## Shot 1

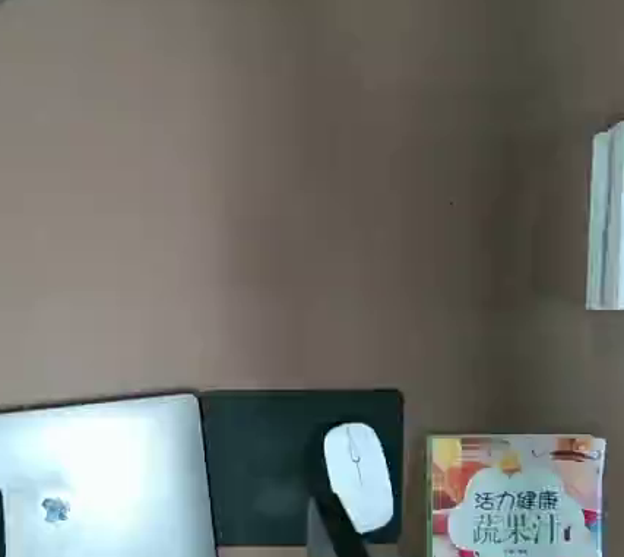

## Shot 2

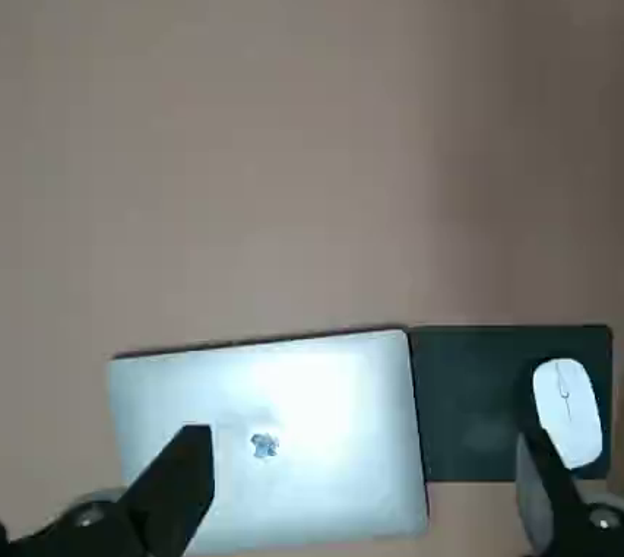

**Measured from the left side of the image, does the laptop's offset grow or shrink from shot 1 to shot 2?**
grow

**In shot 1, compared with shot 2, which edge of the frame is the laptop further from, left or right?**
right

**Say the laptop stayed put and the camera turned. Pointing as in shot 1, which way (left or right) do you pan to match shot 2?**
left

